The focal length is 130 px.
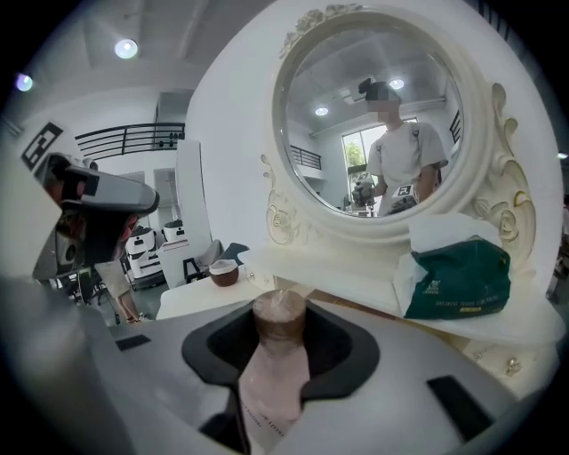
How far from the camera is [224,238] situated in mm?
1023

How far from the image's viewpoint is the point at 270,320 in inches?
3.01

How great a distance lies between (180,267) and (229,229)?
85.6cm

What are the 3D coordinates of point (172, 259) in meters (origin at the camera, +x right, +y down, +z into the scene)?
(-1.138, 0.294, 1.122)

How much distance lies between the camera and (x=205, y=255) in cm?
122.5

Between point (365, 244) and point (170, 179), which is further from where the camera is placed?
point (170, 179)

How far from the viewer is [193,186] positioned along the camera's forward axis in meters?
1.233

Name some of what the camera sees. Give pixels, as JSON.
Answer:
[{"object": "pink tube", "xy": [274, 374]}]

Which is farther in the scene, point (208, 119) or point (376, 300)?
point (208, 119)

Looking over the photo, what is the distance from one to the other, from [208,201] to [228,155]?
2.382 feet

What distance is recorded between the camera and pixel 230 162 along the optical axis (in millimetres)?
656

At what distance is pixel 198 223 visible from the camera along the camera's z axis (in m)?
1.301

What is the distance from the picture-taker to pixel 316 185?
34.3 centimetres

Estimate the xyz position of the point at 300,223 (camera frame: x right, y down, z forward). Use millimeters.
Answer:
(42, -20, 363)

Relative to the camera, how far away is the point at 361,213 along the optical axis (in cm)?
27.0

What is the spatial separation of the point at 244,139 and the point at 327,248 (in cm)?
56.7

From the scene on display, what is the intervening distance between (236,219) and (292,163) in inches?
20.38

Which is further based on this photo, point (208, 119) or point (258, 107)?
point (208, 119)
